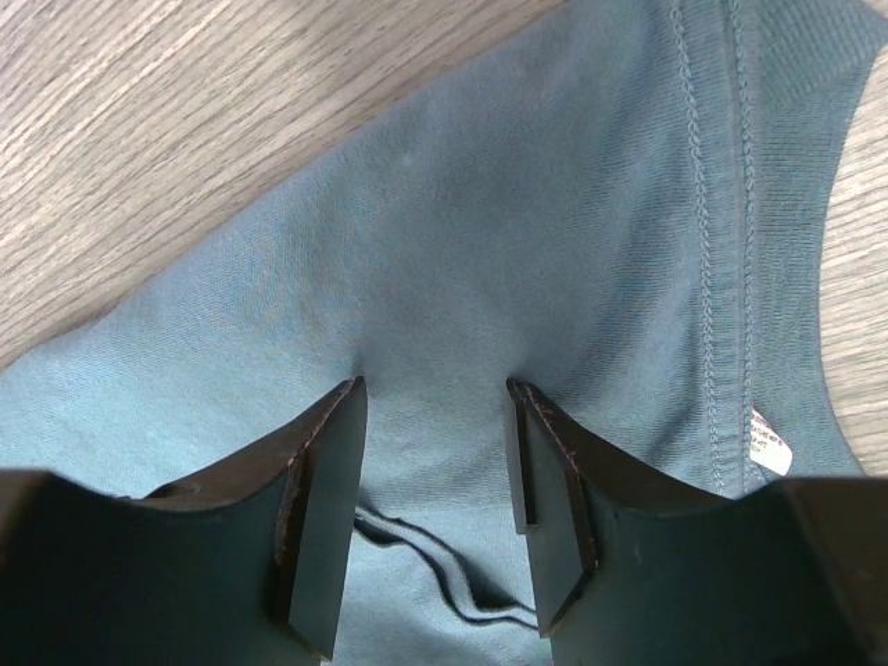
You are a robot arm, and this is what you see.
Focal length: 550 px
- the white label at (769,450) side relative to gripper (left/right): right
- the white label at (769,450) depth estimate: 5 inches
